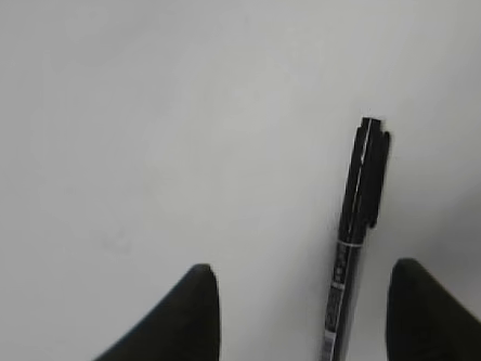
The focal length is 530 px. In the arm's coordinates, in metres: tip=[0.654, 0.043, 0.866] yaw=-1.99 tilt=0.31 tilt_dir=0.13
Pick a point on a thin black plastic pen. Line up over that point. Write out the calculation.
Thin black plastic pen: pixel (349, 278)
Where the gripper would land: (338, 222)
Error right in the picture ≈ 0.004 m
Error up in the picture ≈ -0.022 m
Picture right, in the arm's axes = (cos(yaw), sin(yaw)) = (cos(-1.99), sin(-1.99)) = (-0.407, -0.913)
Picture up, in the arm's axes = (-sin(yaw), cos(yaw)) = (0.913, -0.407)
Move = error right · picture right + error up · picture up = 0.004 · (-0.407, -0.913) + (-0.022) · (0.913, -0.407) = (-0.022, 0.005) m
Target = tip + move = (0.654, 0.043) + (-0.022, 0.005) = (0.632, 0.048) m
Length of the move = √((-0.022)² + 0.005²) = 0.023 m
Already lined up (within 0.02 m)? 0.023 ≥ 0.02, so no
